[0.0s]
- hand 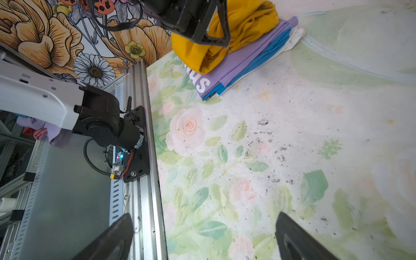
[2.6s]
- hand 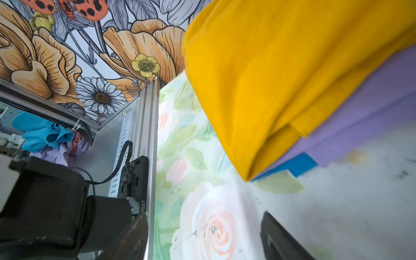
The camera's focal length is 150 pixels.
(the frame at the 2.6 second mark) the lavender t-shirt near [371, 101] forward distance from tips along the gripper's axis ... 29 millimeters
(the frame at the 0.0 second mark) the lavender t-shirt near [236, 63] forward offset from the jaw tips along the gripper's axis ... 270 millimeters
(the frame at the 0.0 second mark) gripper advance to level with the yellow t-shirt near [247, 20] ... 292 millimeters
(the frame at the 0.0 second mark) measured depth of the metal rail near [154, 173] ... 330 millimeters
